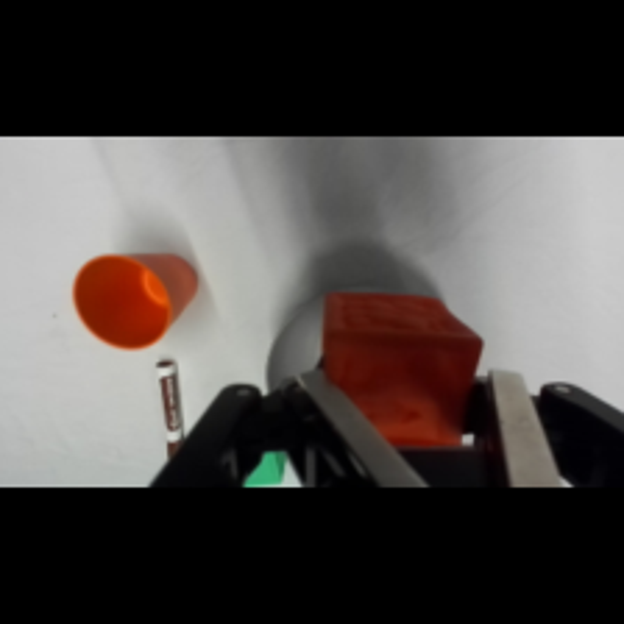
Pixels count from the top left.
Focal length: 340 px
Q: Which one is closer to the lens, the point at (396, 316) or the point at (550, 335), in this image?
A: The point at (396, 316).
Q: Quick sanity check: the red cube at (399, 366) more than 6 centimeters out from the camera? Yes or no?
A: Yes.
Q: How far does the camera sit from the point at (282, 229)?
A: 31.7 centimeters.
Q: What depth does the camera see the point at (112, 168) at?
A: 31.1 centimeters.
Q: Along the viewing direction, how far away is the point at (232, 307)?
A: 34.4 centimeters.
Q: What distance is the point at (282, 193) from the camera at?
A: 30.8 centimeters.
Q: Distance of the point at (224, 254) from the lens?
A: 32.8 centimeters.
